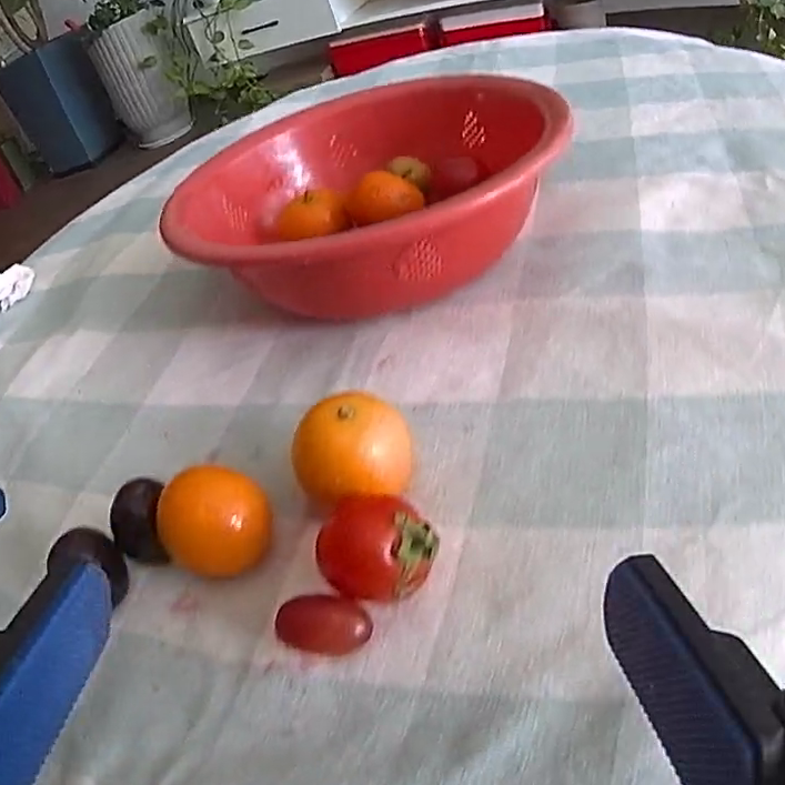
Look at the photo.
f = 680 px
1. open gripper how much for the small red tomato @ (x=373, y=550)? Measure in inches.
1.3
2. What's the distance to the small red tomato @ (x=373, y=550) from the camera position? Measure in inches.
6.9
